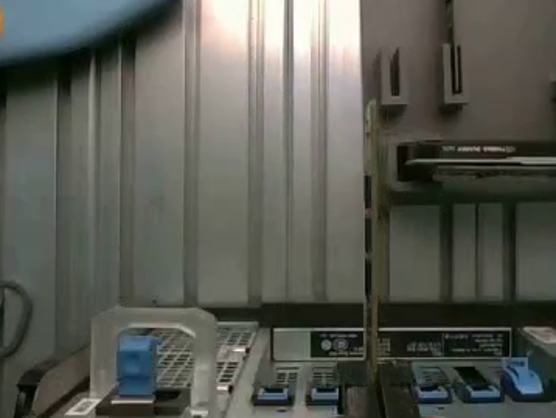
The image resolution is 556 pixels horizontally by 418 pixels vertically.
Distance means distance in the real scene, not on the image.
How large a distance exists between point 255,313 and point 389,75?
0.532 ft

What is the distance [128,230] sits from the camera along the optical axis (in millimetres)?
389

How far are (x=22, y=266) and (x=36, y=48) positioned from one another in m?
0.133

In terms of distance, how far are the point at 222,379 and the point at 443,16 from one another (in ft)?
0.814

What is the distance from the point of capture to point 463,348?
36.0cm

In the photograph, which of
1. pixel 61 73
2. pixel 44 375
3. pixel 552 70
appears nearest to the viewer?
pixel 44 375

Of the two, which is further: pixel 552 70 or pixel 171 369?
pixel 552 70

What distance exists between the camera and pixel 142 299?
38.9 centimetres

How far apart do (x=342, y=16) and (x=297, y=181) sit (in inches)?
4.22

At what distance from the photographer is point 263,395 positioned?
239 millimetres

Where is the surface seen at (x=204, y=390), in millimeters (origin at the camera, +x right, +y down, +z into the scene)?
(-28, 69, 241)

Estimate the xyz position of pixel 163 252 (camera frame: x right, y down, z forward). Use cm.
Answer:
(-6.9, 2.6, 38.7)

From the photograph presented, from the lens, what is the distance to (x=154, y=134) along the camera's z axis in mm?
386

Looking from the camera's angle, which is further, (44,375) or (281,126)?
(281,126)

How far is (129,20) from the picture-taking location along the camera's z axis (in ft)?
1.158

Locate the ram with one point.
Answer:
[371, 264]

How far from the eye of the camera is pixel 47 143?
39.1 cm

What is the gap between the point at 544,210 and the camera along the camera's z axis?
0.373m
